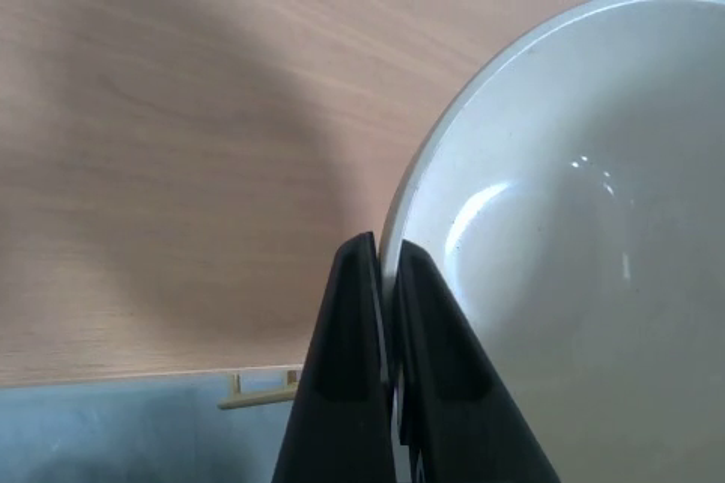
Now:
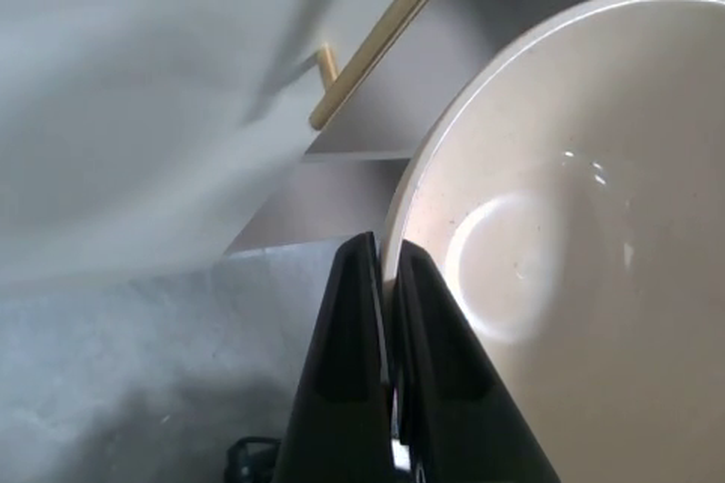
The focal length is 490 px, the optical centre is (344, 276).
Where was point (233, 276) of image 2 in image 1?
[159, 398]
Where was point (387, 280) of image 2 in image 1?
on the gripper
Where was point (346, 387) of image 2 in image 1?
on the gripper
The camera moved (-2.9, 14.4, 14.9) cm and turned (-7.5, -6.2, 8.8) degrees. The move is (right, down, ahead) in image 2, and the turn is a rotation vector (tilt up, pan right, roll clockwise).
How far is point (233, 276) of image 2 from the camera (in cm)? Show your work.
Match in image 1: (159, 398)
Lens distortion: small
Without the rotation = (159, 398) rotated by (7.5, 6.2, -8.8) degrees = (236, 350)
Shift in y = 350 - 276 = 74 px
Pixels from centre = 350 - 276 = 74 px
Depth = (focal length × move down - pixels from centre × move ahead) / shift = (490 × 14.4 - 74 × 14.9) / 74 = (7056 - 1102.6) / 74 = 5953.4 / 74 = 80.5 cm
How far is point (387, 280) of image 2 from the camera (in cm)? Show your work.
Match in image 1: it moves with the camera, so can't triangulate
Depth ≈ 10.0 cm
